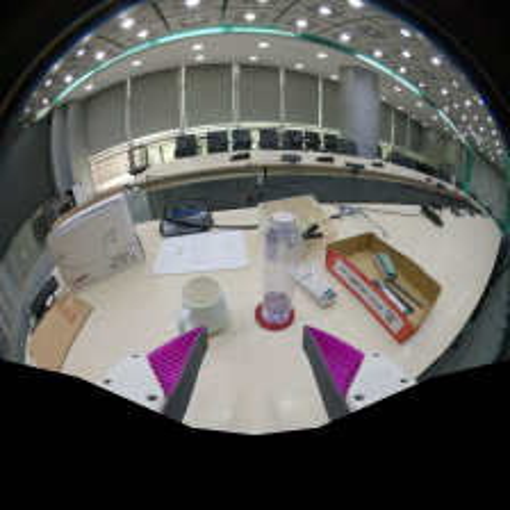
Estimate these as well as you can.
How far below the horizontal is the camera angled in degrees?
38

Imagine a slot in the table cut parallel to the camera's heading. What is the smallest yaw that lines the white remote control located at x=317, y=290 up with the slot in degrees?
36

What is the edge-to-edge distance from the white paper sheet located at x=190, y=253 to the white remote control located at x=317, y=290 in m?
0.147

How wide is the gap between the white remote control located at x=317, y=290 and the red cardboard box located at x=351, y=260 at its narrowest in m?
0.052

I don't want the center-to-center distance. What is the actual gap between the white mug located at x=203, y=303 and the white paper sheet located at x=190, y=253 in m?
0.143

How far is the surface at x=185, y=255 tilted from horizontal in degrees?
0

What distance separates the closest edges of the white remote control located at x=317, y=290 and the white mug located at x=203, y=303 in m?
0.197

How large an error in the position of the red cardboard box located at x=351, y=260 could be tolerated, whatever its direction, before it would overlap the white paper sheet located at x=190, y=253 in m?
0.222

